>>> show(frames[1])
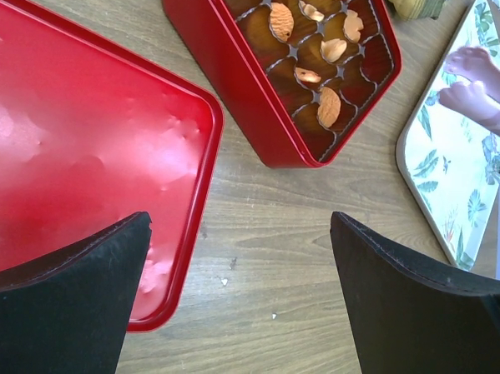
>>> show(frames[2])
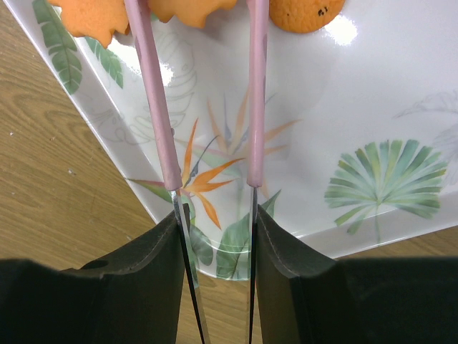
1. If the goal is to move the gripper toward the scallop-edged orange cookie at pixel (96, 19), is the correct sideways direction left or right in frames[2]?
left
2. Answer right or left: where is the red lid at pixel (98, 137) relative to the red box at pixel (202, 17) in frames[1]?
left
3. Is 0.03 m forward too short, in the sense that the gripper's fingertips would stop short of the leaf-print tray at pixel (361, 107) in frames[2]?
yes
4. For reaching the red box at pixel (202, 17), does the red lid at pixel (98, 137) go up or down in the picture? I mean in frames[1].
up
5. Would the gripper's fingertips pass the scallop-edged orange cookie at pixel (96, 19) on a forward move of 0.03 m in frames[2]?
no
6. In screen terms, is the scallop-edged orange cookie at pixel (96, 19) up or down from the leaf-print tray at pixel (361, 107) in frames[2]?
up
